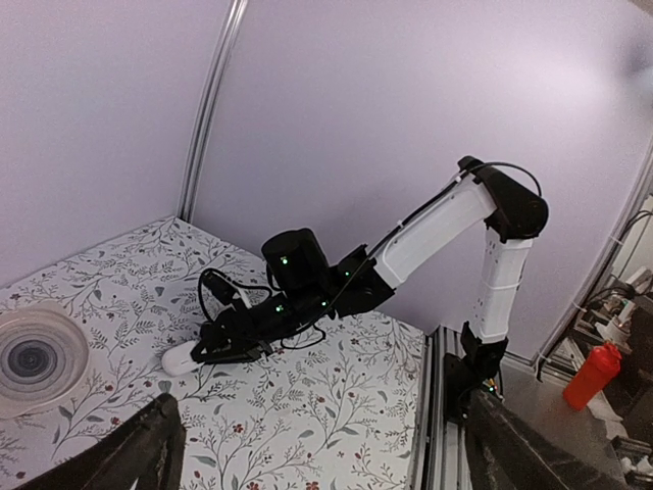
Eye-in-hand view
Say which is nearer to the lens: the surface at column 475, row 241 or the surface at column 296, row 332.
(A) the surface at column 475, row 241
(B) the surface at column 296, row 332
B
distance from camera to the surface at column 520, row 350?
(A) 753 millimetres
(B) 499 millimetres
A
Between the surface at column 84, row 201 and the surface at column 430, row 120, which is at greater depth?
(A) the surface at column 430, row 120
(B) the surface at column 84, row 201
A
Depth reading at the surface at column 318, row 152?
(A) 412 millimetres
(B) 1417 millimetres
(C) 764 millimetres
C
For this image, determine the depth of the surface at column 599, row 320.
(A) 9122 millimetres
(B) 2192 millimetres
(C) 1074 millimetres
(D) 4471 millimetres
C
